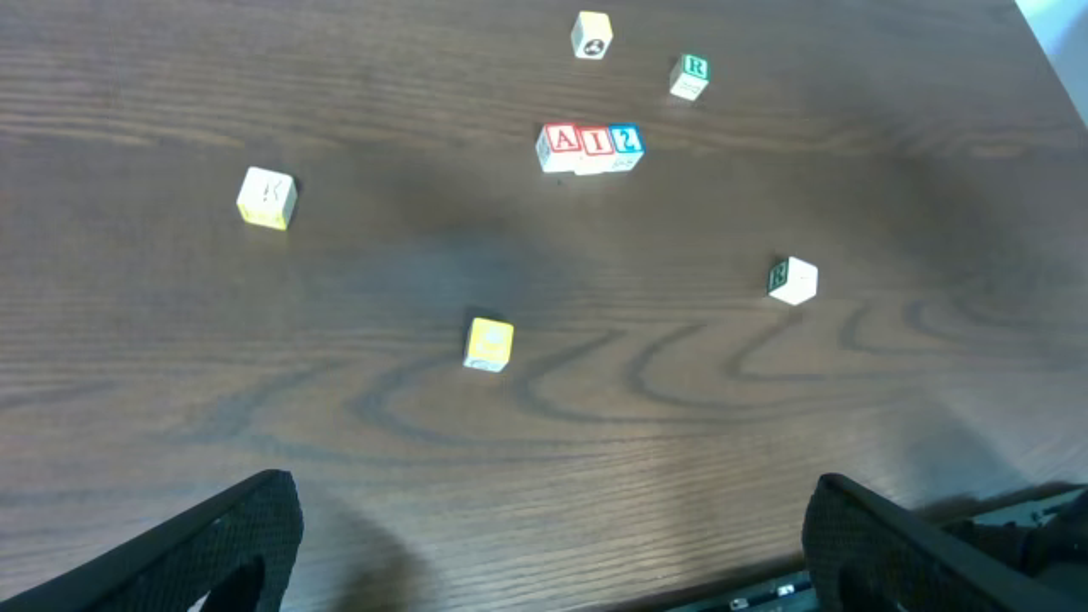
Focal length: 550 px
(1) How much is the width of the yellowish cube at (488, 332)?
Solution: approx. 0.030 m
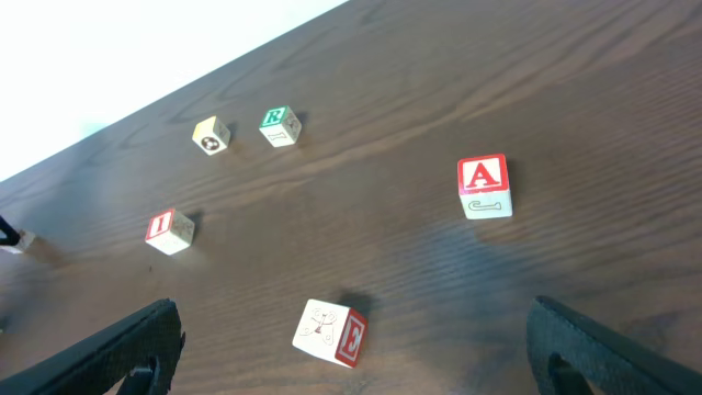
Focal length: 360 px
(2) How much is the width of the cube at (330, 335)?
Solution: approx. 0.039 m
